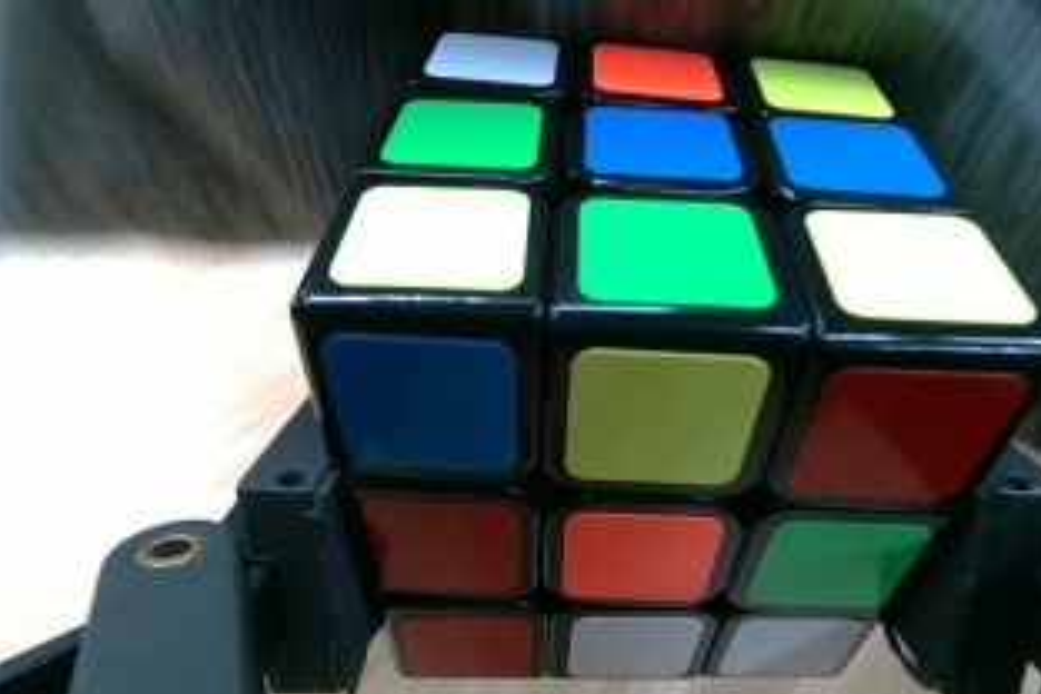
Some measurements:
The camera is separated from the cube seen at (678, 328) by 62 mm.
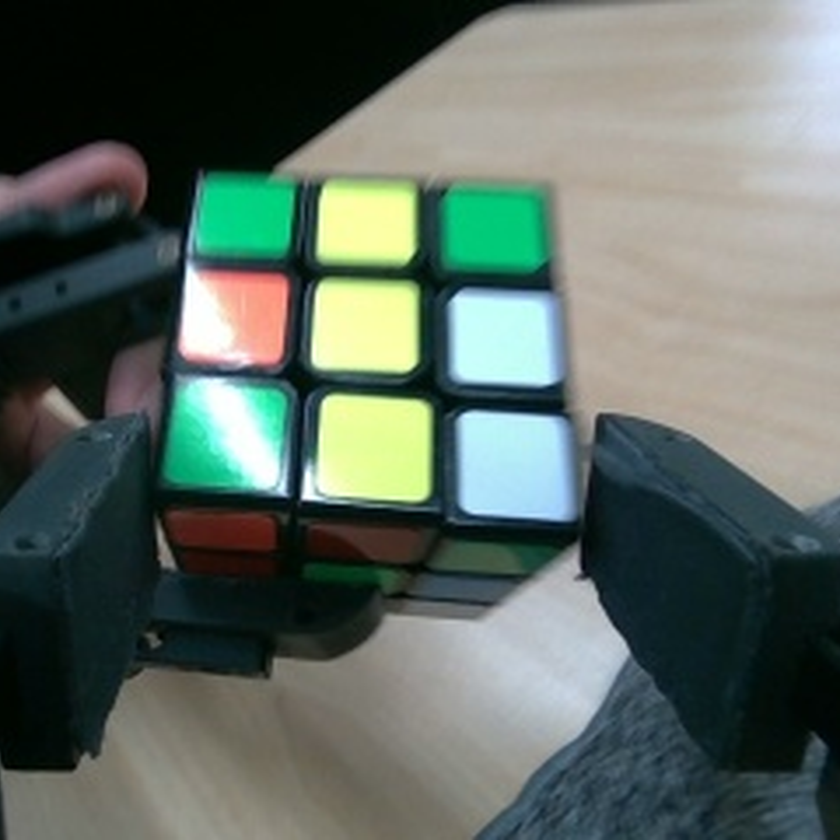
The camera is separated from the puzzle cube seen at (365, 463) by 100 mm.
